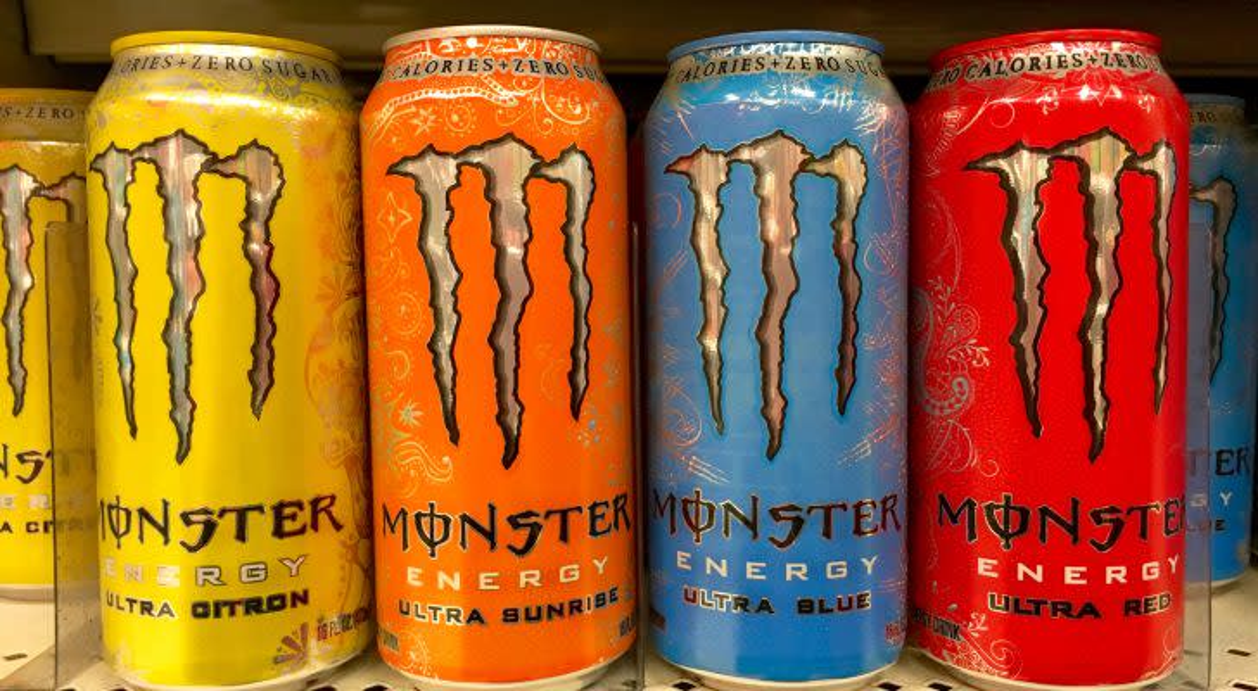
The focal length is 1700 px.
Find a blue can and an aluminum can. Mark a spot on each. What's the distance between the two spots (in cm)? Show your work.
Blue can: pixel (778, 358), depth ≈ 40.3 cm
Aluminum can: pixel (501, 358), depth ≈ 39.9 cm
Gap in the image plane ≈ 6.5 cm
Depth gap = 40.3 − 39.9 = 0.4 cm
Straight-line distance = √(gap in the image plane² + depth gap²) = √(6.5² + 0.4²) = 6.5 cm
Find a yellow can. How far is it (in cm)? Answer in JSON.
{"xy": [227, 363], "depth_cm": 40.0}
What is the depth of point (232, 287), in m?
0.399
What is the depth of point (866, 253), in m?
0.406
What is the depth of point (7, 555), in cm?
46.1
